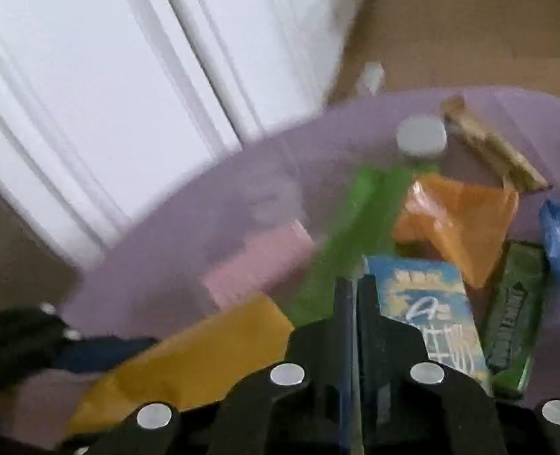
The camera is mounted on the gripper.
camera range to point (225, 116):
78.2 centimetres
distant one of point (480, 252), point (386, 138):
point (386, 138)
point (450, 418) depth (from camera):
6.4 centimetres
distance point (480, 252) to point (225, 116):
64.9 centimetres
